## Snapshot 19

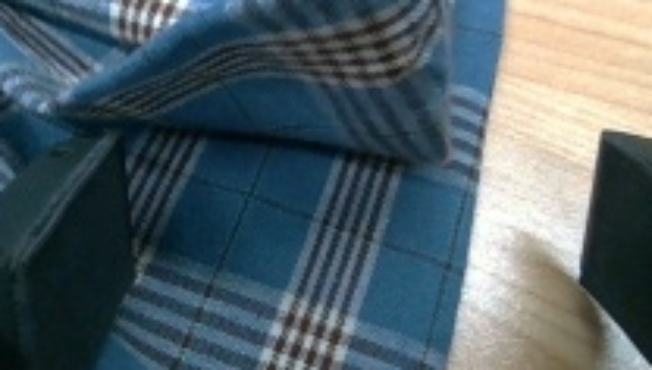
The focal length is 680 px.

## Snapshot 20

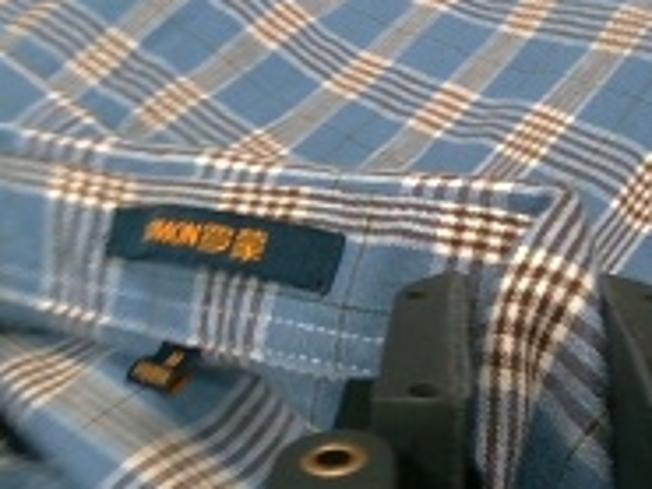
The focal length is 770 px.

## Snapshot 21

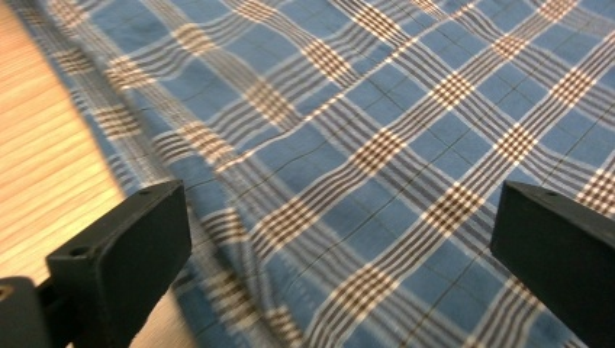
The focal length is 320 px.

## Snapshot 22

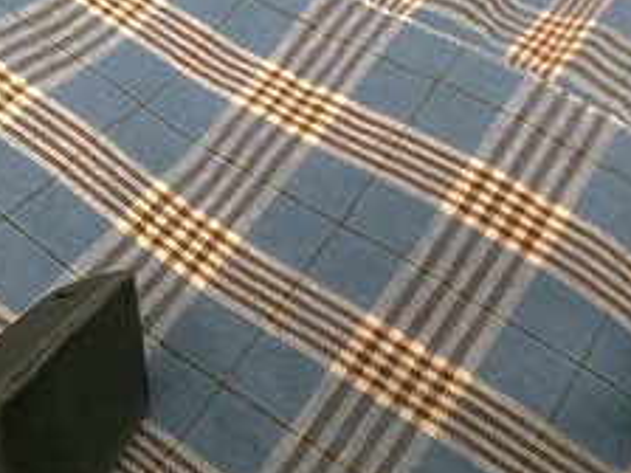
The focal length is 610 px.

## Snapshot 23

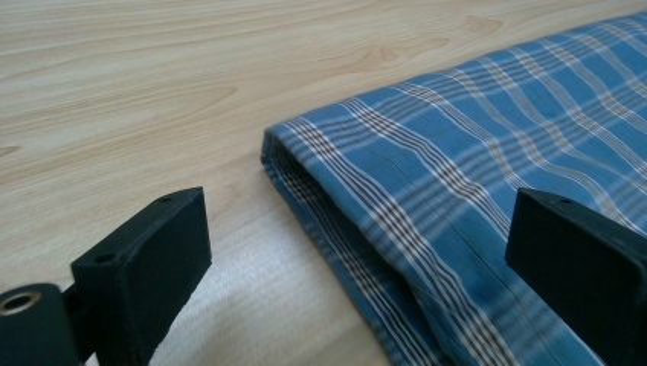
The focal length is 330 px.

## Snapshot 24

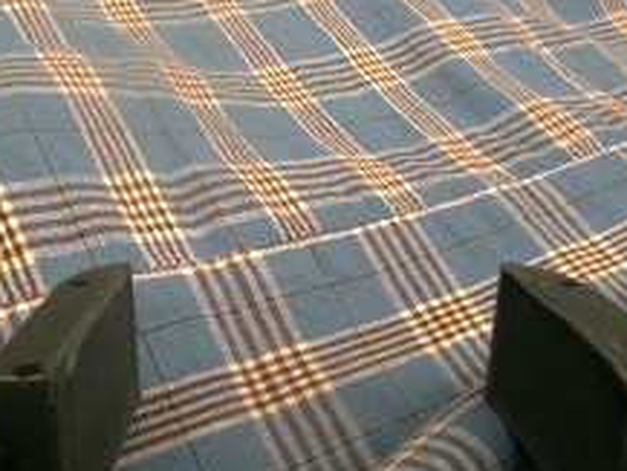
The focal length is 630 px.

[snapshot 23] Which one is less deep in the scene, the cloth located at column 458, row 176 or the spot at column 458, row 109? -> The cloth located at column 458, row 176, I think.
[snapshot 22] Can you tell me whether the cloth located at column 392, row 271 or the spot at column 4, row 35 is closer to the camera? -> The cloth located at column 392, row 271 is nearer.
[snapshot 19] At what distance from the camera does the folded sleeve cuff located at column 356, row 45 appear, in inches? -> It's about 2.8 inches away.
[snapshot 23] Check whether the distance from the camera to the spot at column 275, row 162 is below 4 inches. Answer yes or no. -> no
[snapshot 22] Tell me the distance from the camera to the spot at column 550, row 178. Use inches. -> Depth: 4.8 inches.
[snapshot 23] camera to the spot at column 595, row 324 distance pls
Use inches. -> Around 2.7 inches.
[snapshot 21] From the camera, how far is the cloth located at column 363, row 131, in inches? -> Somewhere near 5.2 inches.
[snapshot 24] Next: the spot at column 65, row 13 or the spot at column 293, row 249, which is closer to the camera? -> The spot at column 293, row 249, by the look of it.
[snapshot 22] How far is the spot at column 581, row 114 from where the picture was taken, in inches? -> Depth: 5.2 inches.
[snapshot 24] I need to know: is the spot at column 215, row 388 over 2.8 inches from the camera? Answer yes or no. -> yes
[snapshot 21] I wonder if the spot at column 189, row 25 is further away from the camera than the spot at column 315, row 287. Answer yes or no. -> yes
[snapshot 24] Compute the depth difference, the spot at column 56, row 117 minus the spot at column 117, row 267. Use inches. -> About 1.9 inches further away.
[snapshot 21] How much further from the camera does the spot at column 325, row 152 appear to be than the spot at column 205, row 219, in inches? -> The gap is 0.9 inches.
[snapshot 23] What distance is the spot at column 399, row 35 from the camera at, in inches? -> 9.3 inches, roughly.
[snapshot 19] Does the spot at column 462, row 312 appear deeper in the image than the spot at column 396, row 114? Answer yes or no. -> yes
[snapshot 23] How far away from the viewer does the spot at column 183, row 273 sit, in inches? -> Around 3.1 inches.
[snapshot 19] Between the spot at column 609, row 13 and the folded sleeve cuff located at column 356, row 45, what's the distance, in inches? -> Straight line: 3.3 inches.
